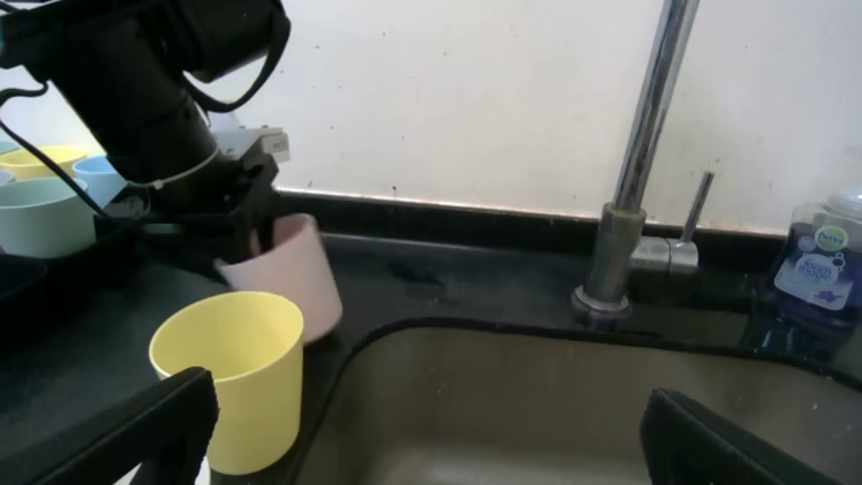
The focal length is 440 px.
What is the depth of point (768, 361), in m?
0.371
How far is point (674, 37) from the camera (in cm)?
32.5
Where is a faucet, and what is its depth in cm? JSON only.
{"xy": [624, 251], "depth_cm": 38.4}
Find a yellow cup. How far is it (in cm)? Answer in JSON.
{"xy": [235, 334], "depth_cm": 27.9}
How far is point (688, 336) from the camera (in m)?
0.388
